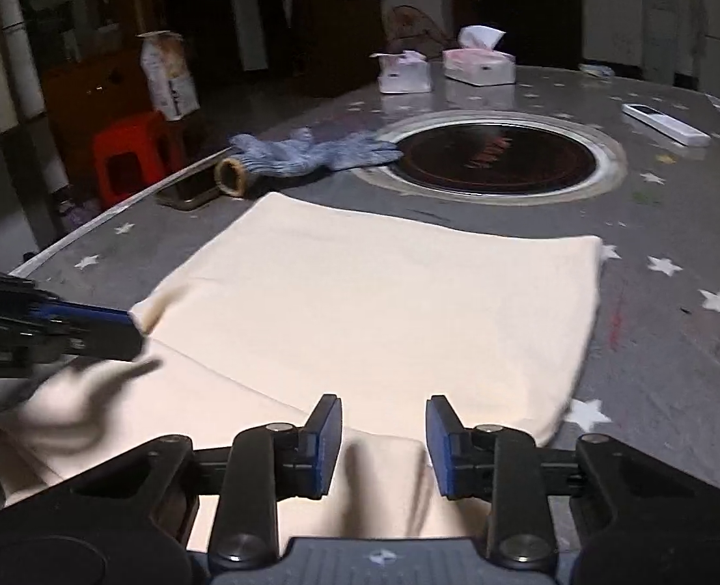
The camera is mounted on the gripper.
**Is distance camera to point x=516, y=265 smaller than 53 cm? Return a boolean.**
True

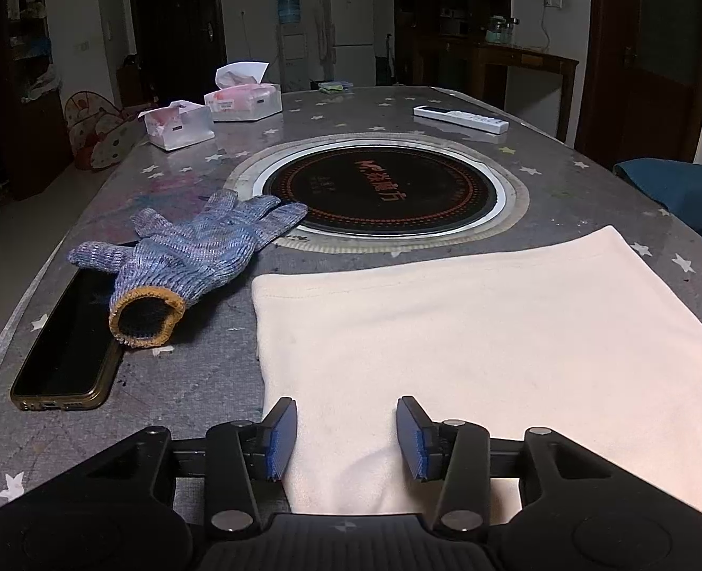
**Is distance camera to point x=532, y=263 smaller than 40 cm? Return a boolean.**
True

